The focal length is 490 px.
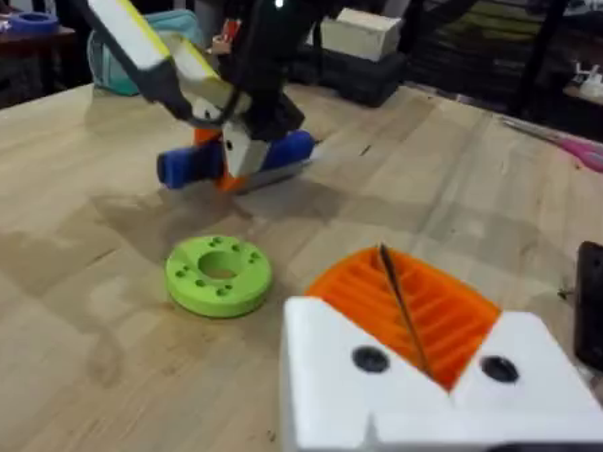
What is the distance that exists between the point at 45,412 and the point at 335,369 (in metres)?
0.26

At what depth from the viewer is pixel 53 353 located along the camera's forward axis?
12.82 inches

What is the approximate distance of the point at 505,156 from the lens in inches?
29.61

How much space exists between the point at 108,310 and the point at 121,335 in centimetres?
3.0

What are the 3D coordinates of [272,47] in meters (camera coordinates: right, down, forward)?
(-0.023, -0.140, 0.388)

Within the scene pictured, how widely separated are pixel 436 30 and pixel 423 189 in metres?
1.12

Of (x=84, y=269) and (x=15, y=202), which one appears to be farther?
(x=15, y=202)

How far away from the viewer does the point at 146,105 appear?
696mm

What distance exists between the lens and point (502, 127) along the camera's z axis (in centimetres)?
85.6

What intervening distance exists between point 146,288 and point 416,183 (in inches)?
14.94

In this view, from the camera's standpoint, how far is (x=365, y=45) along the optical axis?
85.5 cm

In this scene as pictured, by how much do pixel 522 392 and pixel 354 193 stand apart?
481 mm

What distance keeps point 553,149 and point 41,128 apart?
29.43 inches

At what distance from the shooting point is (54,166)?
0.52 m

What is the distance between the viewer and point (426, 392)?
0.11 metres

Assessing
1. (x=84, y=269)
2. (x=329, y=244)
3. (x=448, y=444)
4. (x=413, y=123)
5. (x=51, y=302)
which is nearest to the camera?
(x=448, y=444)

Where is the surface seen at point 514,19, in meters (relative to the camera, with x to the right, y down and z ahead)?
(0.609, -0.592, 1.472)

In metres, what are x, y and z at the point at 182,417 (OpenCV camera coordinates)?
(-0.076, 0.122, 0.305)

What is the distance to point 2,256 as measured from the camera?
1.294 feet

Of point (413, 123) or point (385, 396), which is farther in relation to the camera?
point (413, 123)

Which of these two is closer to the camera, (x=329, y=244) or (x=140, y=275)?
(x=140, y=275)

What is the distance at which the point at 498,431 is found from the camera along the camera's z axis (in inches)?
3.49

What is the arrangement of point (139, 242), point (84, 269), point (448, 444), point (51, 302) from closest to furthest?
point (448, 444)
point (51, 302)
point (84, 269)
point (139, 242)
